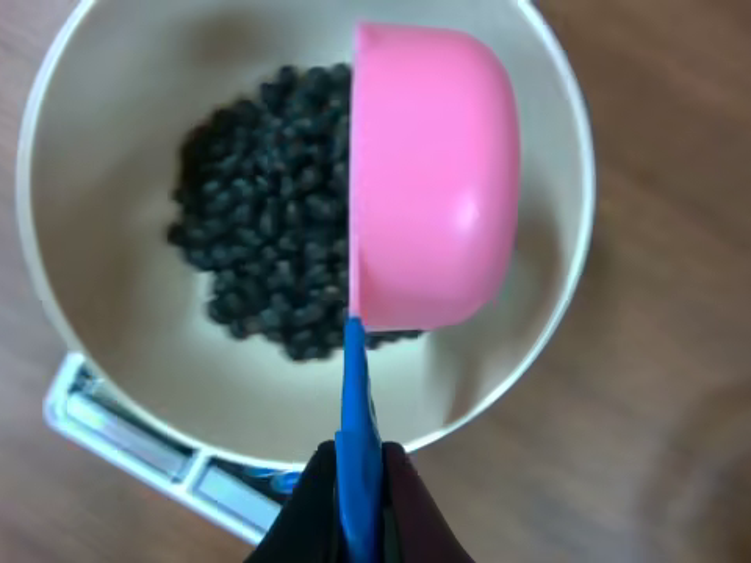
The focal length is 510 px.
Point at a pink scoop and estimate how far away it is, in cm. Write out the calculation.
Pixel: (438, 188)
Endpoints: (351, 177), (517, 180)
Size in the image = √((517 - 351)² + (180 - 177)²) = 166 px
Real size ≈ 3.8 cm
Depth = focal length · real size / size in the image = 510 · 3.8 / 166 = 11.7 cm
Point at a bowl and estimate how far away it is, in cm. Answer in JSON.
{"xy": [102, 188], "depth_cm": 17.6}
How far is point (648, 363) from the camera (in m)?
0.25
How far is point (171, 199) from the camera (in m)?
0.20
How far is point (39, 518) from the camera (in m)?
0.26
